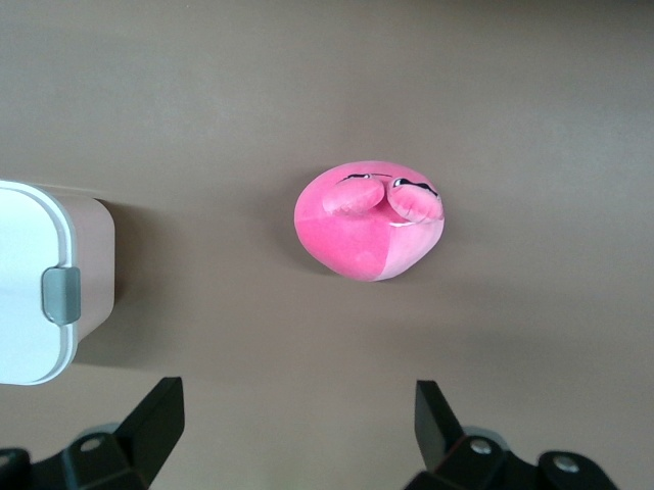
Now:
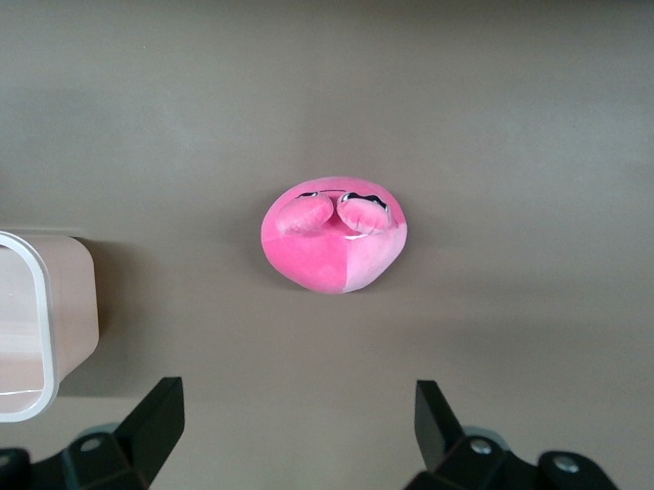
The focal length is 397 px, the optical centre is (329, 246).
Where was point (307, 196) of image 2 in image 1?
[358, 177]
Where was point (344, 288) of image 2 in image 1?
[379, 276]
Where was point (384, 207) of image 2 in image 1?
[436, 197]
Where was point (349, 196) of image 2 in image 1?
[401, 182]
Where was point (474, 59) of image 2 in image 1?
[528, 54]
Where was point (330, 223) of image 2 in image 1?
[377, 207]
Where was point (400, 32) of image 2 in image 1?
[455, 17]
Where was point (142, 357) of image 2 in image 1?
[156, 329]
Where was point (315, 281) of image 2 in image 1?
[350, 266]
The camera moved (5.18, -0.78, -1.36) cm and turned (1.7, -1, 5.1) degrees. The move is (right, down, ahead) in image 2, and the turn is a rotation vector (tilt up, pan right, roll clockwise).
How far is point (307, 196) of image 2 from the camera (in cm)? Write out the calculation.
Same point in image 1: (358, 177)
Lens distortion: small
Without the rotation = (358, 177) rotated by (-1.7, 1, -5.1) degrees = (359, 186)
Disparity in x = 359 − 307 = 52 px
Pixels from centre = 359 − 329 = 30 px
Depth = (focal length × move right − pixels from centre × move ahead) / disparity = (397 × 5.18 − 30 × (-1.36)) / 52 = (2056.46 − (-40.8)) / 52 = 2097.26 / 52 = 40.3 cm
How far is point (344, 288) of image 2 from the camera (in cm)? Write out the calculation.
Same point in image 1: (379, 276)
Lens distortion: small
Without the rotation = (379, 276) rotated by (-1.7, 1, -5.1) degrees = (389, 283)
Disparity in x = 389 − 344 = 45 px
Pixels from centre = 389 − 329 = 60 px
Depth = (focal length × move right − pixels from centre × move ahead) / disparity = (397 × 5.18 − 60 × (-1.36)) / 45 = (2056.46 − (-81.6)) / 45 = 2138.06 / 45 = 47.5 cm
